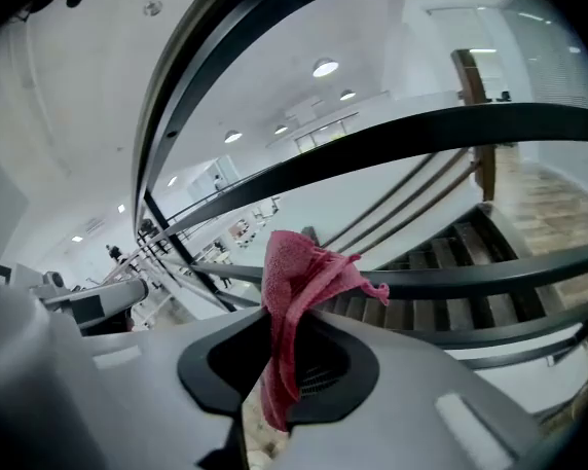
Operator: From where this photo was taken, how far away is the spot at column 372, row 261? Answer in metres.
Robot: 1.8
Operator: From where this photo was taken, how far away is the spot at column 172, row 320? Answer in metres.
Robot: 1.2
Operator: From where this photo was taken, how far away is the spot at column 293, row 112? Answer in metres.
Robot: 4.6
